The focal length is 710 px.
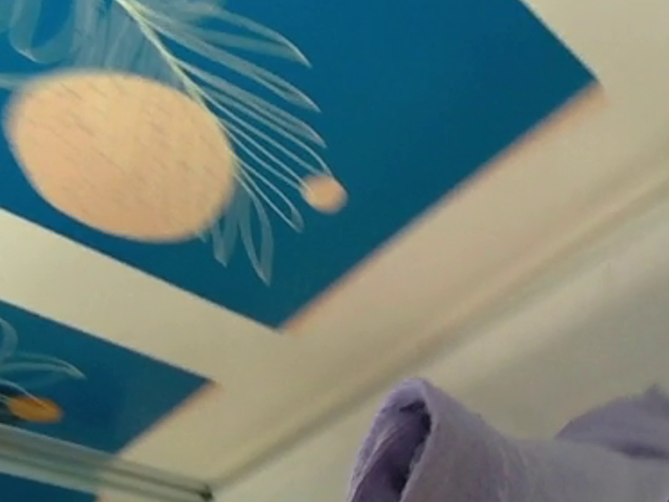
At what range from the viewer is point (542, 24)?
0.50m

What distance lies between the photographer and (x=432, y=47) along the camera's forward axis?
0.52 m

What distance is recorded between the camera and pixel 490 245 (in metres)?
0.66

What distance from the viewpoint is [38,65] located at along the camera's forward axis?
0.54m

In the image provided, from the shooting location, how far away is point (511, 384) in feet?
2.10

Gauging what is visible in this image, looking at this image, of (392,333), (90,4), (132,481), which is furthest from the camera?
(132,481)

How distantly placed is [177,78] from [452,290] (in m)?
0.33

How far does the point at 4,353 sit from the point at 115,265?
0.694ft

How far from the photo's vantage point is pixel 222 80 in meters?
0.54

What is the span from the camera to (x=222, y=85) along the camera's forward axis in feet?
1.79

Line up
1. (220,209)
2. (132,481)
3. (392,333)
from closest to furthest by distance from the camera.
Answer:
(220,209) → (392,333) → (132,481)

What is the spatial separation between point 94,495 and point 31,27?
0.68m

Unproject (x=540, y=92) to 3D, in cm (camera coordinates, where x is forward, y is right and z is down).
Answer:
(53.8, 15.8, -12.1)

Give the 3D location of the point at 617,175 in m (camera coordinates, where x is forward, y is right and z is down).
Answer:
(0.594, 0.245, -0.066)

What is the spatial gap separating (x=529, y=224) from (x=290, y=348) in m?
0.30

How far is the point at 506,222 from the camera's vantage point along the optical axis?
64.0 cm

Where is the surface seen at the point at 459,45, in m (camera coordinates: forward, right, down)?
(0.514, 0.090, -0.146)

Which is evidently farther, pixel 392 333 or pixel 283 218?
pixel 392 333

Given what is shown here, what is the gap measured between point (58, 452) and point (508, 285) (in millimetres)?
637

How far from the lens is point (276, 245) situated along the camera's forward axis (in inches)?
26.37

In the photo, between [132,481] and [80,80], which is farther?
[132,481]

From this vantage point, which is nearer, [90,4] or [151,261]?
[90,4]

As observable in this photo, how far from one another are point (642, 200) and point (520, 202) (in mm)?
108
